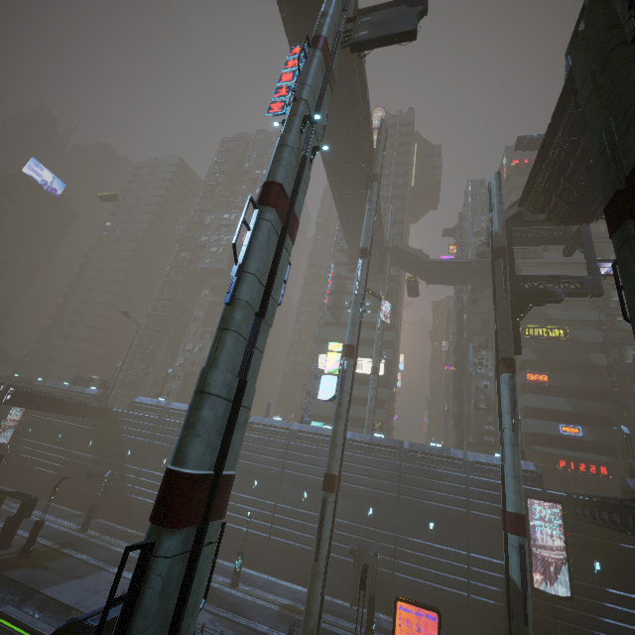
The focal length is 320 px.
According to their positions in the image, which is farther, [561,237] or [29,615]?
[561,237]

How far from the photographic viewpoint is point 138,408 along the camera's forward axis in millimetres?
42406

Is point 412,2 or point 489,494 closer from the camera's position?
point 412,2

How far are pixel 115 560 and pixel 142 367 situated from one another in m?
39.2

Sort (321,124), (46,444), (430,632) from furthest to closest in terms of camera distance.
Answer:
(46,444), (430,632), (321,124)

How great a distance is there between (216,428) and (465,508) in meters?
29.5

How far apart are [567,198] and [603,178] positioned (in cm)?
1271

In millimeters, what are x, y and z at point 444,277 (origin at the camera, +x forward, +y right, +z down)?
(46875, 18677, -5933)

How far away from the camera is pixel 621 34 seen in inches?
374

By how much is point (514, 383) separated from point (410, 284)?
2449 cm

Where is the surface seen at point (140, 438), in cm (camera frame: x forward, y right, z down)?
(4012, -2238, 1523)

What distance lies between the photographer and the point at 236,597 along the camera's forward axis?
24.7 meters

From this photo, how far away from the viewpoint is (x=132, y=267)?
3091 inches

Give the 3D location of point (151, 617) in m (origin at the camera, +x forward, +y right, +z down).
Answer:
(6.28, -3.29, 5.93)

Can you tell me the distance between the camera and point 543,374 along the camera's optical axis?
39.8m

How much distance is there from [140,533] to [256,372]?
123 ft

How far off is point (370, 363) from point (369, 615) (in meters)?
28.8

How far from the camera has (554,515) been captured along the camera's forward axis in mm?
26750

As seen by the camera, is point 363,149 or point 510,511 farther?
point 363,149

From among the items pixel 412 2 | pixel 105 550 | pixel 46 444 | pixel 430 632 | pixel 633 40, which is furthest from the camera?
pixel 46 444

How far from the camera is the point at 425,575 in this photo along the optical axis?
27078 mm

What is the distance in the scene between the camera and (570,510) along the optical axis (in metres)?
26.5

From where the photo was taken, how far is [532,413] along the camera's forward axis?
38.6 meters
